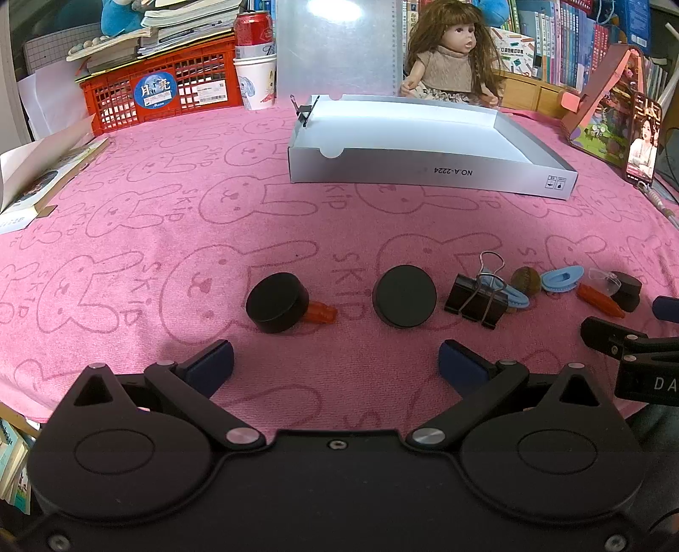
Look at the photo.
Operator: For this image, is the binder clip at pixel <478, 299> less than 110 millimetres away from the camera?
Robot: nope
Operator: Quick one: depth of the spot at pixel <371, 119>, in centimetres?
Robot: 41.5 centimetres
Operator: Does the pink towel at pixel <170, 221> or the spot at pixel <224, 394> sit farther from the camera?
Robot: the pink towel at pixel <170, 221>
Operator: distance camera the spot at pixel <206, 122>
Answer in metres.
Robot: 0.456 metres
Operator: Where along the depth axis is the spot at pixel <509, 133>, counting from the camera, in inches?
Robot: 15.3 inches
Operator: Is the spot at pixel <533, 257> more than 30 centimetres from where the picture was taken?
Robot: nope
